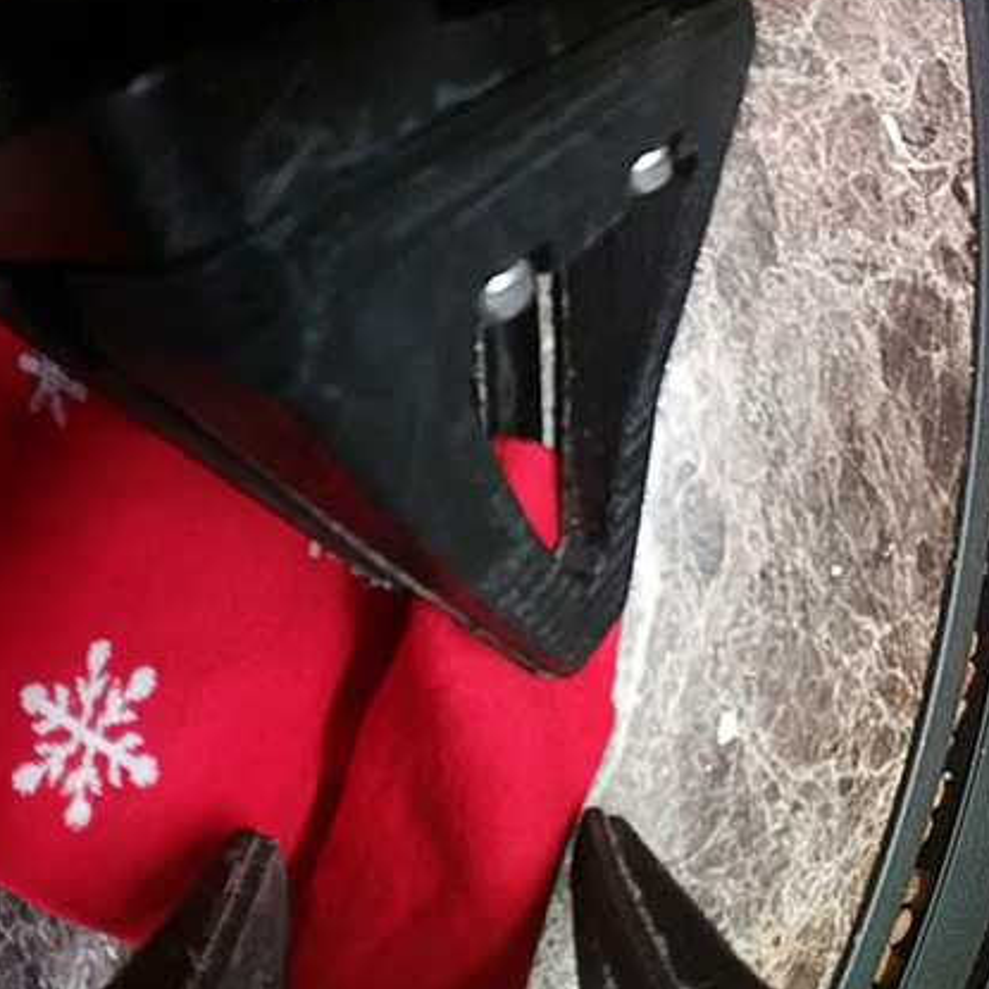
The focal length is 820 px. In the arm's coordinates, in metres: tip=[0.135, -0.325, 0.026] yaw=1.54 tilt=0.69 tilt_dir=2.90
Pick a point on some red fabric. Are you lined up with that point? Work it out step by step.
Red fabric: pixel (313, 708)
Spot straight below the gripper: (429, 852)
Error right in the picture: about -0.014 m
Error up in the picture: about 0.017 m
Picture right, in the arm's axes = (cos(yaw), sin(yaw)) = (cos(1.54), sin(1.54)) = (0.031, 1.000)
Picture up, in the arm's axes = (-sin(yaw), cos(yaw)) = (-1.000, 0.031)
Move = error right * picture right + error up * picture up = -0.014 * (0.031, 1.000) + 0.017 * (-1.000, 0.031) = (-0.017, -0.013) m
Target = tip + move = (0.135, -0.325) + (-0.017, -0.013) = (0.118, -0.338) m
Distance to move = sqrt((-0.017)^2 + (-0.013)^2) = 0.021 m
Lined up (within 0.02 m)? 0.021 >= 0.02, so no
